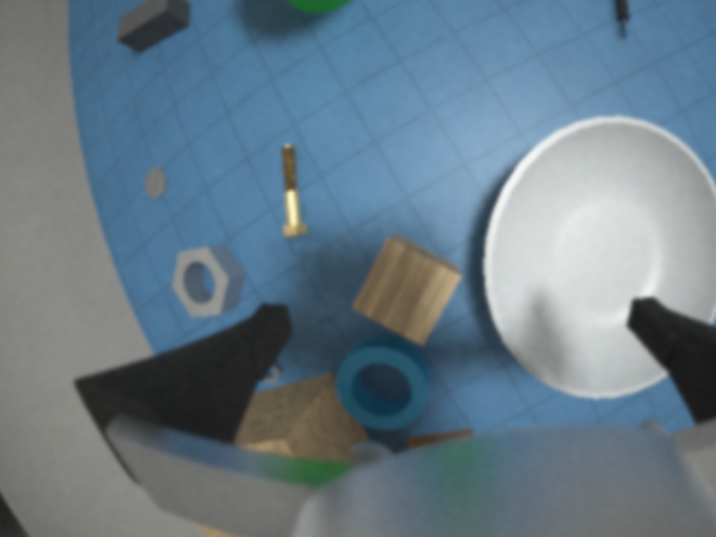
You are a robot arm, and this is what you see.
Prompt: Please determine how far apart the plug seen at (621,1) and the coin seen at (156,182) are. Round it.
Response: 32 centimeters.

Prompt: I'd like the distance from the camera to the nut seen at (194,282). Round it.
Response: 22 centimeters.

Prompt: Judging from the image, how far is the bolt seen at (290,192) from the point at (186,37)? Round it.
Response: 15 centimeters.

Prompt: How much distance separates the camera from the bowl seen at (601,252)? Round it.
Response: 16 centimeters.

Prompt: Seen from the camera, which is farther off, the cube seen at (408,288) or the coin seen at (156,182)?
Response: The coin.

